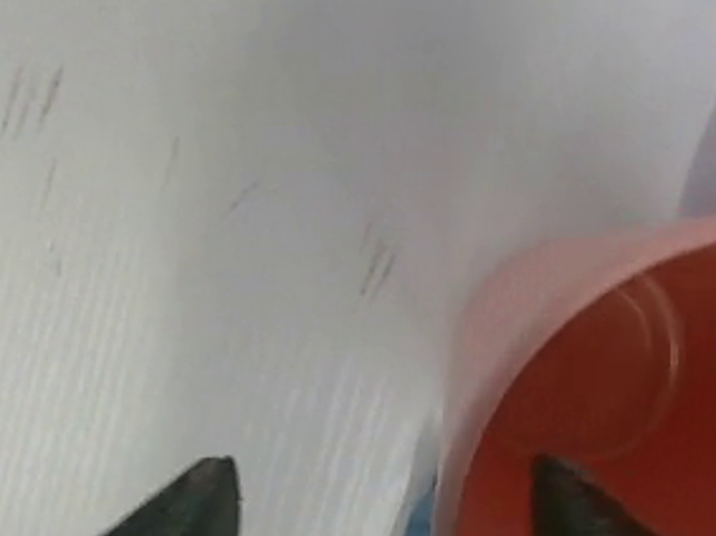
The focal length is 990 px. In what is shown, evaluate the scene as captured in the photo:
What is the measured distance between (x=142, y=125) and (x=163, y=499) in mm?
138

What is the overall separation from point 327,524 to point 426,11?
0.129 meters

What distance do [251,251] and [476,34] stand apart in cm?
7.5

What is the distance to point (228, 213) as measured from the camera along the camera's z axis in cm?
24.4

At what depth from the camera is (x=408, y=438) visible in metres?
0.249

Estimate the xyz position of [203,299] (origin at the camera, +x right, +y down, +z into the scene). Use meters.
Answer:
(-0.038, 0.008, 0.246)

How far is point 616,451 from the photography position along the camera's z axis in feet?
0.808

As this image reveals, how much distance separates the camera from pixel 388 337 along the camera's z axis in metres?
0.246

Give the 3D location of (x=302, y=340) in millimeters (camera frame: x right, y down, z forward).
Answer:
(-14, 18, 246)

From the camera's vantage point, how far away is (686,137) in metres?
0.241

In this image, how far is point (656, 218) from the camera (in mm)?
243

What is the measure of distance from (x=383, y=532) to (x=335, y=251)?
2.90 inches

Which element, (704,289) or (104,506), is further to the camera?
(104,506)

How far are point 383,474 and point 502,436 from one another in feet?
0.104

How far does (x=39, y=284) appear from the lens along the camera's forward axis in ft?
0.806

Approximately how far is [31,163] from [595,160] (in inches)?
5.37

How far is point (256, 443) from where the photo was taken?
249mm

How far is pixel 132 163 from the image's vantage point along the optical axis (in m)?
0.243

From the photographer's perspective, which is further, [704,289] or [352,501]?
[352,501]

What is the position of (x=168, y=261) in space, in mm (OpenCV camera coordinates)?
(-47, -1, 245)
